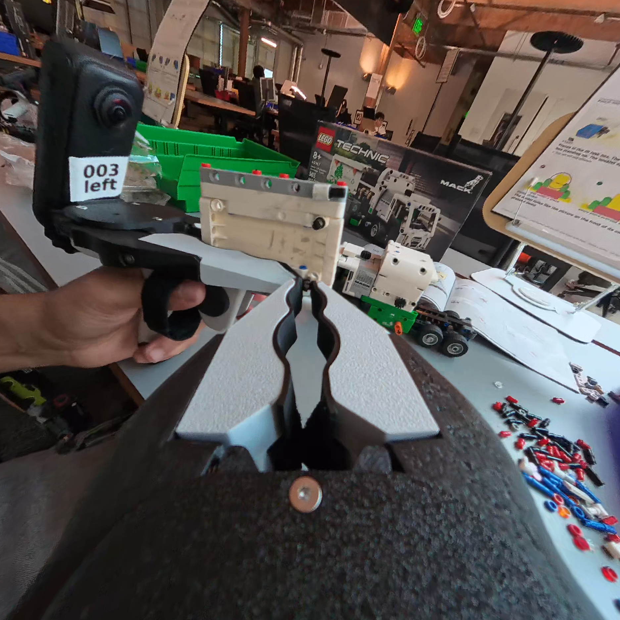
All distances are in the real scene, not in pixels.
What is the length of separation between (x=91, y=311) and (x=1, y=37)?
9.145 ft

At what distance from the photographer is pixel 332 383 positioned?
0.08 metres

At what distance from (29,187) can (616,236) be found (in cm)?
88.8

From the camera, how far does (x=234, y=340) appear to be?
3.65 inches

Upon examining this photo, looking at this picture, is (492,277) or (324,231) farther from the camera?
(492,277)

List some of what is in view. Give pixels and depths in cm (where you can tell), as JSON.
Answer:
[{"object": "tiny black pin", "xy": [306, 284]}, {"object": "white panel assembly", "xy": [272, 221], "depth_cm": 16.1}]

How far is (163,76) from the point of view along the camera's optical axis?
38.29 inches

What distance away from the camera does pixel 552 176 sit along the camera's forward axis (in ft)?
1.53

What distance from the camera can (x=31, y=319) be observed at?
0.595 ft

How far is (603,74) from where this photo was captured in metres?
4.70

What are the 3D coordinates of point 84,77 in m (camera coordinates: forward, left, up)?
(0.135, 0.114, 0.118)

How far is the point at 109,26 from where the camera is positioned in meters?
4.61

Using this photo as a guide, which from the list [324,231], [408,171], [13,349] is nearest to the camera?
[324,231]

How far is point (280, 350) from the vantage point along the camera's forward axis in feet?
0.29

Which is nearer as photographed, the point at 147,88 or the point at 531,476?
the point at 531,476

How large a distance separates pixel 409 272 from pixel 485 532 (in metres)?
0.28

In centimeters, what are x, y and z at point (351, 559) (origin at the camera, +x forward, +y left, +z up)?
(4.2, -0.7, -3.9)
